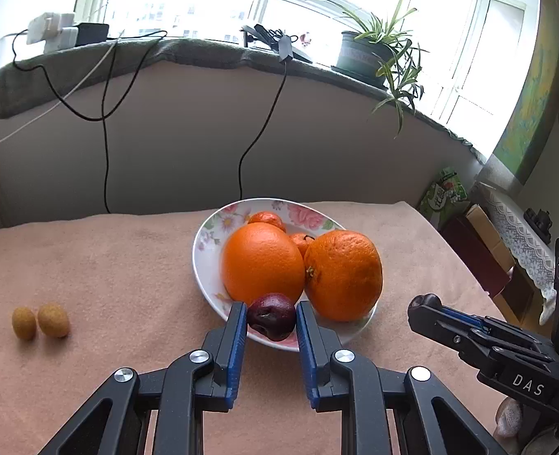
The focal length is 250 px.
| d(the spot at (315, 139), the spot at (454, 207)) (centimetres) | 58 |
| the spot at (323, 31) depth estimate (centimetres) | 94 |
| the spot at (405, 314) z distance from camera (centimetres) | 25 |
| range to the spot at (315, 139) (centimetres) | 47 |
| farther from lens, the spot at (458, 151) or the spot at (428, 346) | spot at (458, 151) |
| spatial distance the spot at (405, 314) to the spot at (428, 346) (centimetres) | 5 |
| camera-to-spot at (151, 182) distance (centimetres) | 37 |
